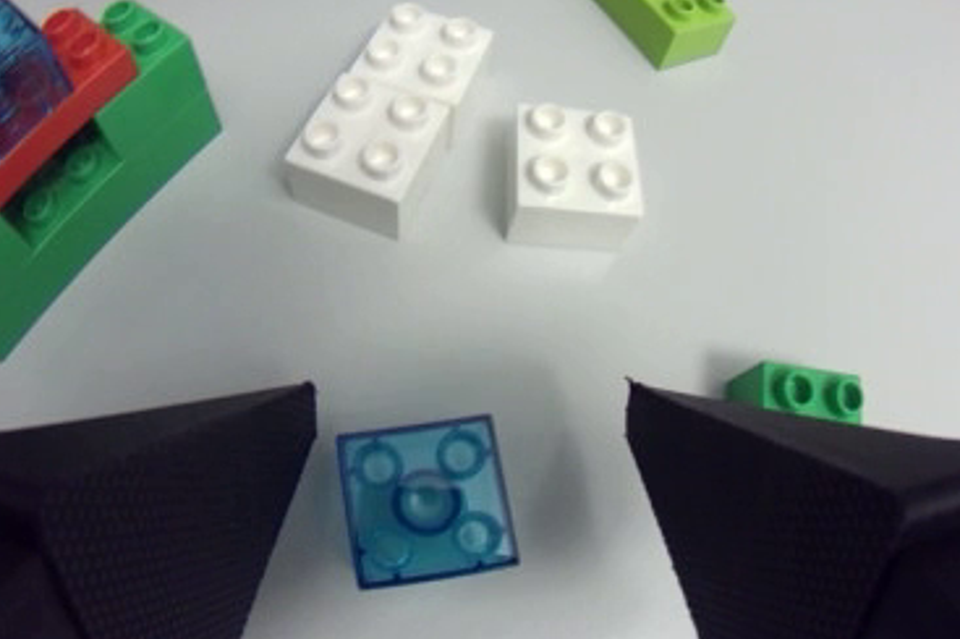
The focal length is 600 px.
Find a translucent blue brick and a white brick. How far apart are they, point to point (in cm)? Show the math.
Translucent blue brick: at (430, 522), depth ≈ 10.4 cm
White brick: at (574, 182), depth ≈ 14.2 cm
Difference in the image plane ≈ 7.5 cm
Depth difference = 14.2 - 10.4 = 3.8 cm
Distance = sqrt(difference in the image plane^2 + depth difference^2) = sqrt(7.5^2 + 3.8^2) = 8.4 cm
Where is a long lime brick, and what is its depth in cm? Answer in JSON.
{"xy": [673, 14], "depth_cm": 17.7}
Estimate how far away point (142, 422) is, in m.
0.066
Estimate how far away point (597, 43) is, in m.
0.194
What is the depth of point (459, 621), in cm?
11.0
